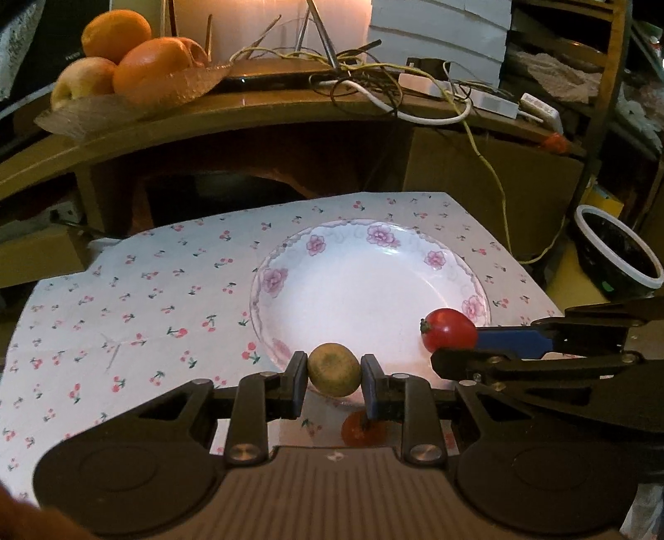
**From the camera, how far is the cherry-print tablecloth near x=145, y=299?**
245 millimeters

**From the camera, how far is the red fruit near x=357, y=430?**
162 millimeters

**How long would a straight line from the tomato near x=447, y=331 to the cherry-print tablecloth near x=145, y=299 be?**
249 millimeters

